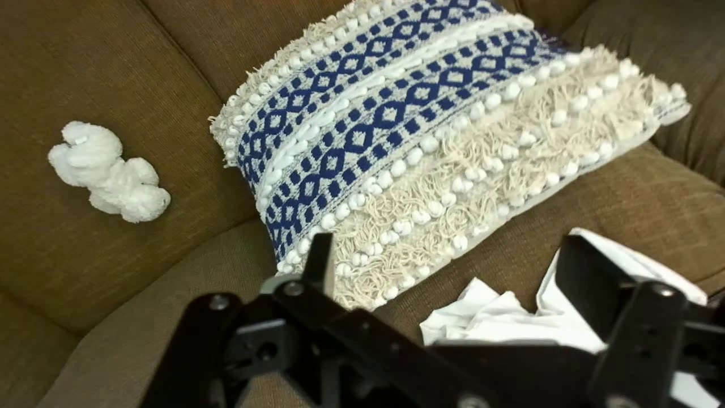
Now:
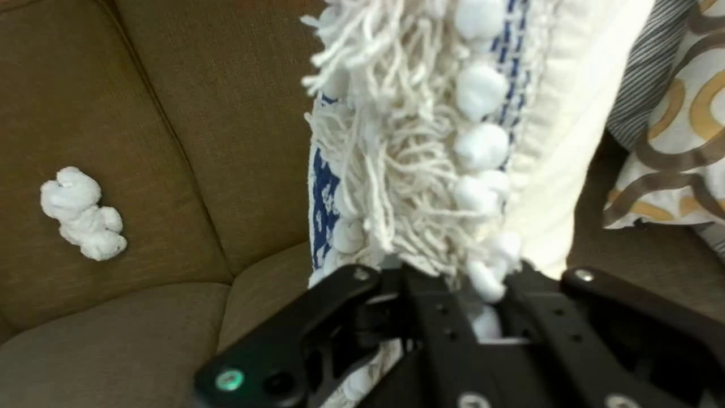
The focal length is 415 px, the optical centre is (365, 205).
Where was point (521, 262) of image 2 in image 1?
moved
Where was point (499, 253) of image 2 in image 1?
moved
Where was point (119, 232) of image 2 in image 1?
[157, 185]
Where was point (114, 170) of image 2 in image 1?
[126, 111]
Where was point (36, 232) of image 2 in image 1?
[60, 214]
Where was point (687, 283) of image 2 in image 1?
out of view
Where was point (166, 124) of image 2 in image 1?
[168, 35]
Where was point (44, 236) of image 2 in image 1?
[73, 216]
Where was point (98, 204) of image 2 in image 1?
[123, 156]
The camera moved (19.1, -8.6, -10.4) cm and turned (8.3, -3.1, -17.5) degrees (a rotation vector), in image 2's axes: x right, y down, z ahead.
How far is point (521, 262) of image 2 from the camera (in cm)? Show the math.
Same point in image 1: it moved, so can't triangulate
Estimated depth ≈ 12.8 cm
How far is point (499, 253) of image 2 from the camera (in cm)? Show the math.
Same point in image 1: it moved, so can't triangulate
Estimated depth ≈ 12.3 cm
